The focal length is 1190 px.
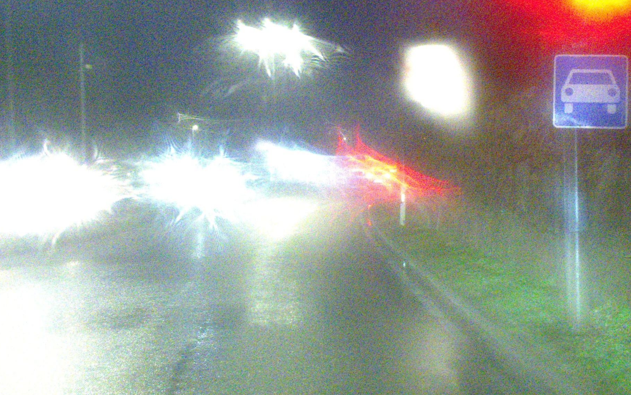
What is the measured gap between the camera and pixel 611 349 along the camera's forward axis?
9.25 metres

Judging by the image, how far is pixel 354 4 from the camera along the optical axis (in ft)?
80.0

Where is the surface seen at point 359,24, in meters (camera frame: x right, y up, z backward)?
(0.91, 3.54, -24.48)

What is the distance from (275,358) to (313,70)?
6132 cm

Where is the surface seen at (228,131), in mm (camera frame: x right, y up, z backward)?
(-5201, 3872, -70568)

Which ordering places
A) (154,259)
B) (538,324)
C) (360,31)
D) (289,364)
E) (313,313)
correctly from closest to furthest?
(289,364) → (538,324) → (313,313) → (154,259) → (360,31)

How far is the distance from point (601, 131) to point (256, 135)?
61.3 metres

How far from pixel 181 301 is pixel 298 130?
5692 centimetres

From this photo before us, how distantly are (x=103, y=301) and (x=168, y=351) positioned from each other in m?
3.83

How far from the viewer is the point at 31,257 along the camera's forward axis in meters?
21.3

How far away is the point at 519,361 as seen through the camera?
9.75 metres

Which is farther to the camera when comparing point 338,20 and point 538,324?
point 338,20

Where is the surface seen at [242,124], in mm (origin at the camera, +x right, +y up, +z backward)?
(-4360, 4304, -70602)

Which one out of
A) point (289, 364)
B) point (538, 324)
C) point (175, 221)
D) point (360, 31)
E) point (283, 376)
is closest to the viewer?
point (283, 376)

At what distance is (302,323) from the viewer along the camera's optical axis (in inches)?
470

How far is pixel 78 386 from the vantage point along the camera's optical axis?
27.5ft

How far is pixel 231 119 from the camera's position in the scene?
70.3 metres

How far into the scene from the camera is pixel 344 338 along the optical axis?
10.9 metres

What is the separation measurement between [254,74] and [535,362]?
61670 millimetres

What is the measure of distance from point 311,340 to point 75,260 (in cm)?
979

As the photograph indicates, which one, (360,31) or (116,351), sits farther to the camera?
(360,31)

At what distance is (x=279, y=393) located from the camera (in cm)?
837

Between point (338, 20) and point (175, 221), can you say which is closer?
point (338, 20)
